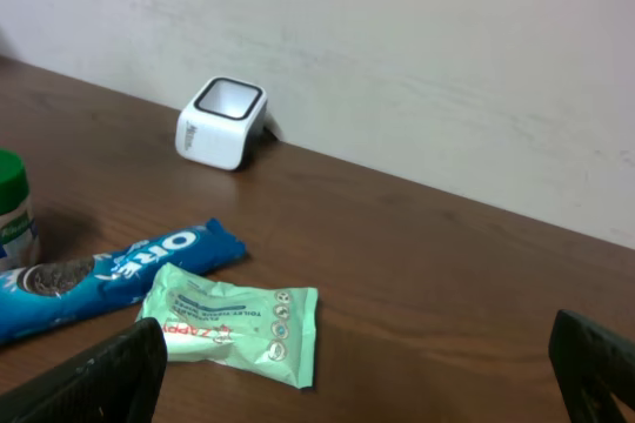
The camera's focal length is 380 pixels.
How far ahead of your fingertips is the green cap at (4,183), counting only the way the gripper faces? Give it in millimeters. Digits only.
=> 157
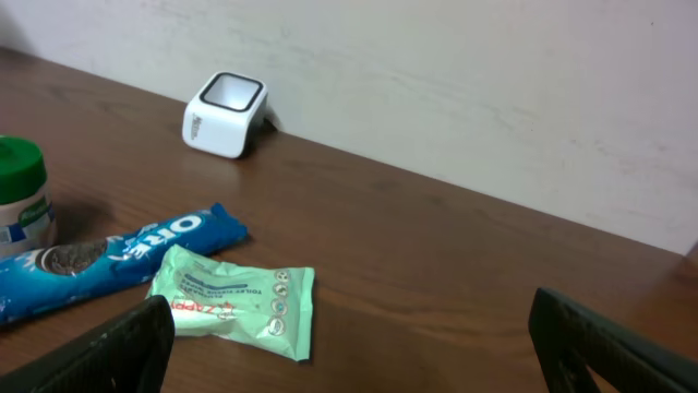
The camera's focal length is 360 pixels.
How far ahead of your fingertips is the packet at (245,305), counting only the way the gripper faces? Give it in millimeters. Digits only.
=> 129
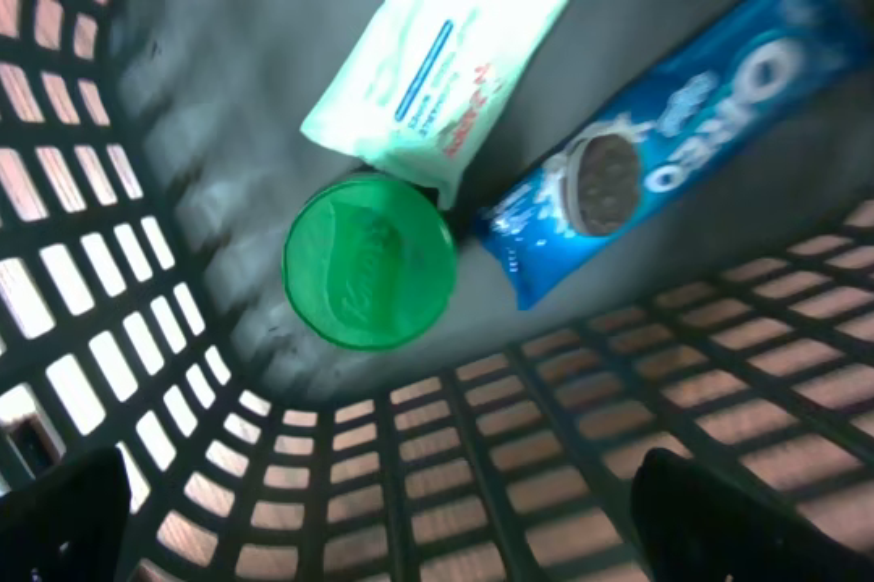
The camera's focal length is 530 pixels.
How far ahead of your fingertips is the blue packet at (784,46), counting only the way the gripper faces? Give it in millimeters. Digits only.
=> 198
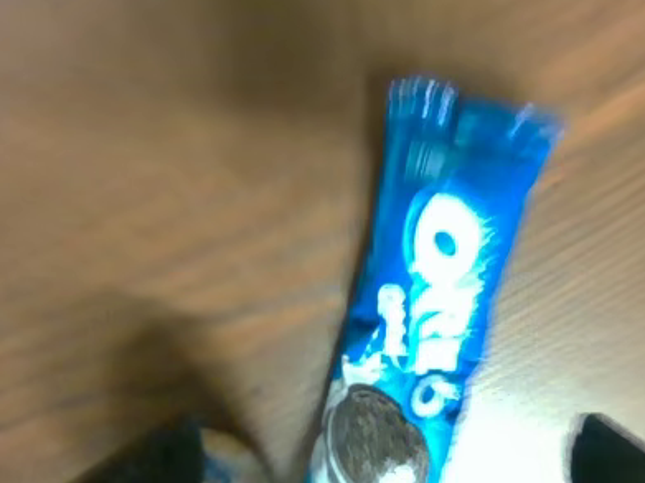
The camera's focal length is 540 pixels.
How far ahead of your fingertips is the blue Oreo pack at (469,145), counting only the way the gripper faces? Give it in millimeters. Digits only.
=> 118
